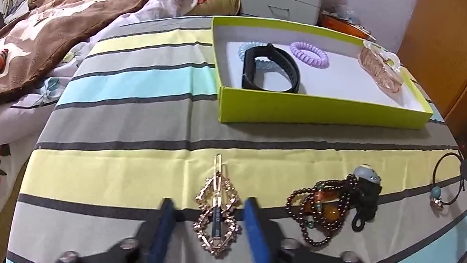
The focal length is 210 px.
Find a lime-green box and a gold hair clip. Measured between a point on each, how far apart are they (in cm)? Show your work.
Lime-green box: pixel (238, 104), depth ≈ 14.8 cm
Gold hair clip: pixel (218, 188), depth ≈ 13.3 cm
Difference in the image plane ≈ 5.9 cm
Depth difference = 14.8 − 13.3 = 1.5 cm
Distance = √(difference in the image plane² + depth difference²) = √(5.9² + 1.5²) = 6.1 cm
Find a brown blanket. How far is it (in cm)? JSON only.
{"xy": [49, 27], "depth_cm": 43.5}
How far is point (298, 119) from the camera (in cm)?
16.0
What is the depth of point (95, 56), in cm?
23.7
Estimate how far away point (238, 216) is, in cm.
12.2
